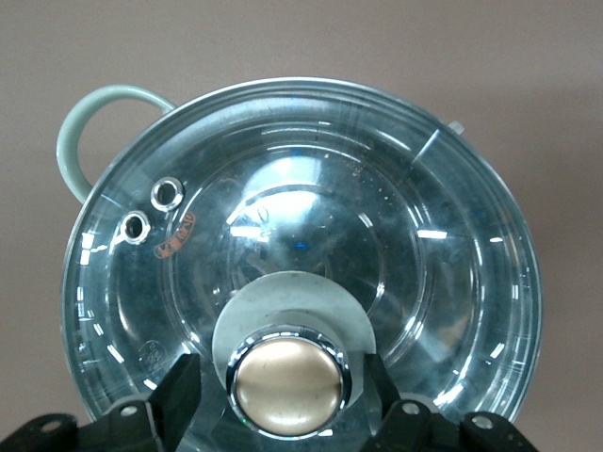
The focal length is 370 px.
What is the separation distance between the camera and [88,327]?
19.5 cm

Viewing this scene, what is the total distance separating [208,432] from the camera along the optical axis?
0.736 ft

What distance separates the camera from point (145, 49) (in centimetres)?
29.3

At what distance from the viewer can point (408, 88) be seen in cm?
30.2

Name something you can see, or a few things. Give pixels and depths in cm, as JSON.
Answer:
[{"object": "tan knob", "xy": [287, 381], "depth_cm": 12.8}, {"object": "pale loop handle", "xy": [76, 132], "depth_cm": 19.1}]

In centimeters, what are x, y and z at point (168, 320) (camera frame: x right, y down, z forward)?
(-8.5, 5.6, 22.6)

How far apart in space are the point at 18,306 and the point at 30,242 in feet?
0.197

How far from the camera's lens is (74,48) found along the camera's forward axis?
292mm

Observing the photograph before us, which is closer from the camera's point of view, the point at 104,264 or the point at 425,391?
the point at 104,264

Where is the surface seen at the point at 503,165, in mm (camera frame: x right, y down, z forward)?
(171, -56, 312)

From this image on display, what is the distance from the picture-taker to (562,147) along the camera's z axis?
1.020 feet

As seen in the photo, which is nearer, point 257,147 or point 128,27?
point 257,147

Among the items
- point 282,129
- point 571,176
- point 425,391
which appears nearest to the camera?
point 282,129

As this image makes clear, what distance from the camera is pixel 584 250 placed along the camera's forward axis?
32.4 cm

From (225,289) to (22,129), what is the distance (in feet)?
0.752

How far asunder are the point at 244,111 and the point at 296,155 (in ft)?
0.149

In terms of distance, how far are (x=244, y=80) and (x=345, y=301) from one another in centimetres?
22.2

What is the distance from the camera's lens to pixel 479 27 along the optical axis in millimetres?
296
